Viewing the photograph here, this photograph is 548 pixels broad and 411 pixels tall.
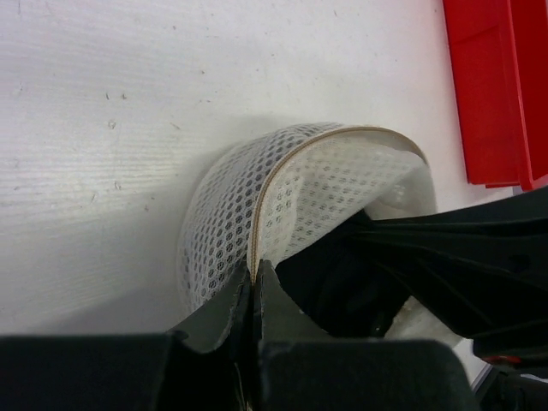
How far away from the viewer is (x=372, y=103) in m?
0.327

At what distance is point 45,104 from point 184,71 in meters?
0.075

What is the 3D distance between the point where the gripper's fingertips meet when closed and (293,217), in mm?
25

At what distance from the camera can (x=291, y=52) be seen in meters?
0.253

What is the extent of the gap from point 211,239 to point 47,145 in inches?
3.27

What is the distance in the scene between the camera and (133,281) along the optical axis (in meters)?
0.166

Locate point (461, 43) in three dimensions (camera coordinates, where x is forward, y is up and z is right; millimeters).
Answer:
(459, 229, 252)

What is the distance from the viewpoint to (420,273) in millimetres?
168

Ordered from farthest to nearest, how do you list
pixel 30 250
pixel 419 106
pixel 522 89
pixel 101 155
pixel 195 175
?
pixel 522 89, pixel 419 106, pixel 195 175, pixel 101 155, pixel 30 250

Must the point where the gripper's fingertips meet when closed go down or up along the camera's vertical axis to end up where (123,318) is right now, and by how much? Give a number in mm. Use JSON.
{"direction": "down", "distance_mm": 30}

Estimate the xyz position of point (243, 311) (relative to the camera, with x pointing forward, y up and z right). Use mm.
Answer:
(89, -27, -10)

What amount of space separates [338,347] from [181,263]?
0.152 metres

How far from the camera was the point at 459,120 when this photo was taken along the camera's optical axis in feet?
1.580

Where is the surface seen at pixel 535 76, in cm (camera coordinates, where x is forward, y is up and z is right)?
(61.5, 24.5, 47.7)

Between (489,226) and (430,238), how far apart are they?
24mm

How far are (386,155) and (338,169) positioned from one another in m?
0.027

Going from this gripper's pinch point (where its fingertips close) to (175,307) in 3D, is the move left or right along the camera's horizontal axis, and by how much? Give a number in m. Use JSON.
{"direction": "left", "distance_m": 0.048}

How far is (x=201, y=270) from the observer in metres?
0.147

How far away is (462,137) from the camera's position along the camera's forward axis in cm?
48.1

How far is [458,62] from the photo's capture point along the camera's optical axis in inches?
18.39

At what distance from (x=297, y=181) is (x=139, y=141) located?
8.7 centimetres

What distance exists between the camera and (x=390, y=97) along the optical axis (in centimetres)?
35.2

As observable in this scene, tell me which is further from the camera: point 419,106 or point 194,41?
point 419,106

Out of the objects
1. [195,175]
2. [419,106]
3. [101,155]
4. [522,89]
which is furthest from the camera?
[522,89]

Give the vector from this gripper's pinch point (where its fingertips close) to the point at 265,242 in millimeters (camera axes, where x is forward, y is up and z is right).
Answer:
(-12, 10, 2)

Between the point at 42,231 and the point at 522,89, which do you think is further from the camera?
the point at 522,89
